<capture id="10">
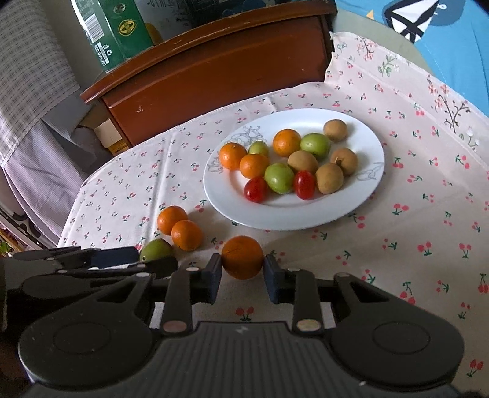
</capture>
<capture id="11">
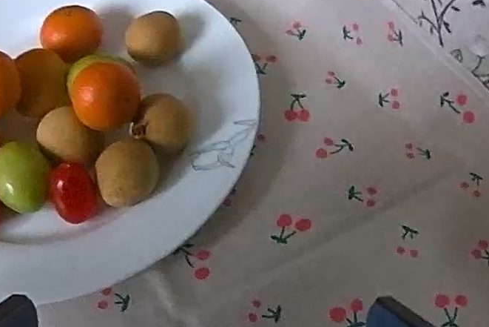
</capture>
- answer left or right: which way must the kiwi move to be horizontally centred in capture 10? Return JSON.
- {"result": "left"}
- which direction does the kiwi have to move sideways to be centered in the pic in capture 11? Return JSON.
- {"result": "right"}
